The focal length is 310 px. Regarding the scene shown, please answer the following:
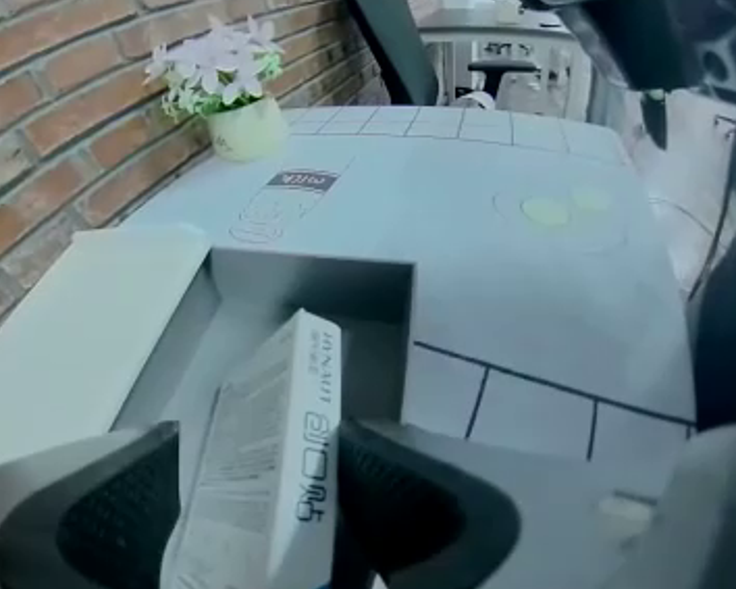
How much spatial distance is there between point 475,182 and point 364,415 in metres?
0.261

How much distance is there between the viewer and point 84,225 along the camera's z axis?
0.952 feet

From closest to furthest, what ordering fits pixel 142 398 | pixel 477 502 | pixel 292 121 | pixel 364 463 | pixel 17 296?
pixel 477 502
pixel 364 463
pixel 142 398
pixel 17 296
pixel 292 121

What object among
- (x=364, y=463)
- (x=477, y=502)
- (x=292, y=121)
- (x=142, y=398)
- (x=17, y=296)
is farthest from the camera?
(x=292, y=121)

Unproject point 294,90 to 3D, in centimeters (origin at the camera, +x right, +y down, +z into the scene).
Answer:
(-14.3, -47.4, 63.3)

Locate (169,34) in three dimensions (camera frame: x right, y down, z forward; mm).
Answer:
(-266, -400, 315)

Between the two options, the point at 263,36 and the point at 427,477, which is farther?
the point at 263,36

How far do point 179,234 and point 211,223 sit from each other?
159mm

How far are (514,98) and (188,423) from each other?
116.58 inches

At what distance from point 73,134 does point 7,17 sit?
17.0cm

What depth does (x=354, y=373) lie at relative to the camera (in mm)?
195

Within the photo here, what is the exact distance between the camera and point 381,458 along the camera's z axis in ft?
0.253

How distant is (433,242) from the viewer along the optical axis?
0.895 feet

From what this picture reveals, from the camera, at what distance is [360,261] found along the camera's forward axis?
18.1 centimetres

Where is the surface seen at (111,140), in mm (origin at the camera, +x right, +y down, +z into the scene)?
(-327, -210, 292)

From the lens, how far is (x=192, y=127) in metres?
0.411

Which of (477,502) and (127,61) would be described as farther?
(127,61)

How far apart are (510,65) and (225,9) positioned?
3.575 ft

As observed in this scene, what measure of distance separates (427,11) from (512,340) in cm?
210.9

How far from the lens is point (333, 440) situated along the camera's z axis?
0.098 meters

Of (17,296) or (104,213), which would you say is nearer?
(17,296)

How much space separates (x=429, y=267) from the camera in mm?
254

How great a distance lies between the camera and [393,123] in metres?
0.445
